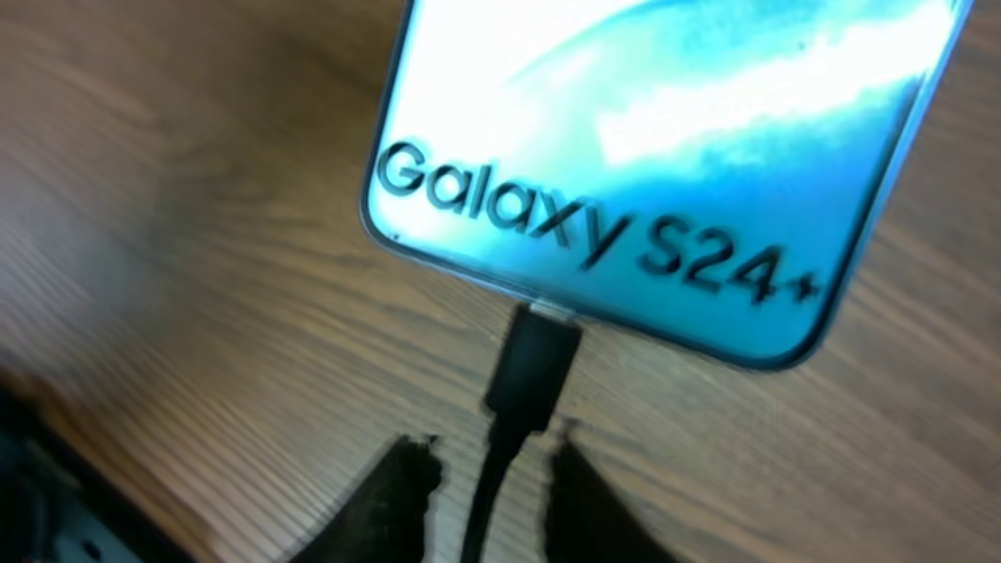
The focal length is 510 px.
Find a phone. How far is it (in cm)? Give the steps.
Position in the image: (642, 150)
Endpoints: (365, 184), (890, 184)
Span in the image = 890 − 365 = 525 px
Physical span ≈ 7.7 cm
Depth = focal length × physical span / span in the image = 510 × 7.7 / 525 = 7.5 cm
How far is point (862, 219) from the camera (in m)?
0.07
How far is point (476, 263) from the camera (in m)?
0.08
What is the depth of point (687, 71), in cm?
7.1
